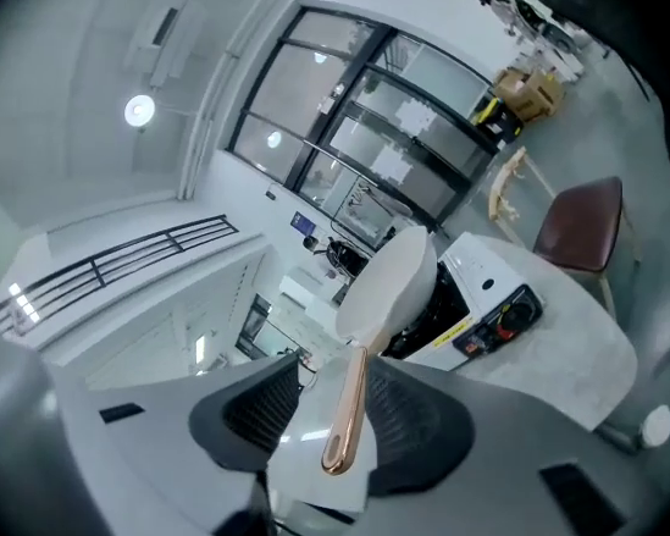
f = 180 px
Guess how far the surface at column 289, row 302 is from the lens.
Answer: 3.310 m
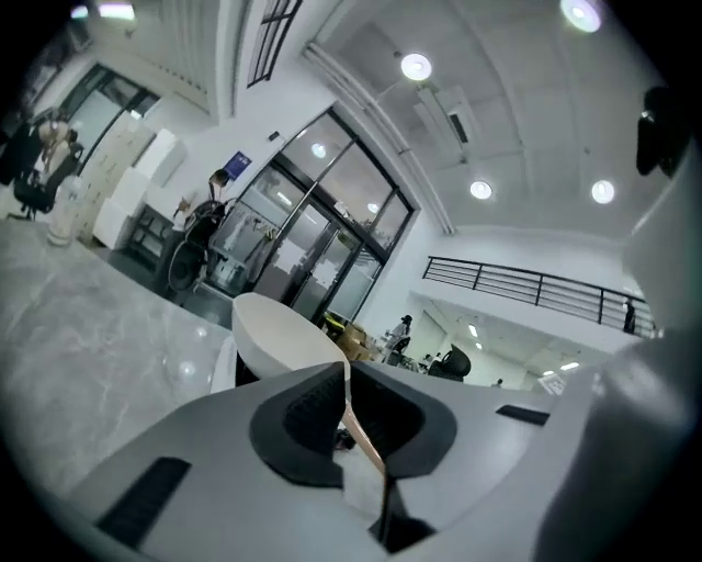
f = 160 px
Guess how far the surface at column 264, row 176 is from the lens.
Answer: 2.274 m
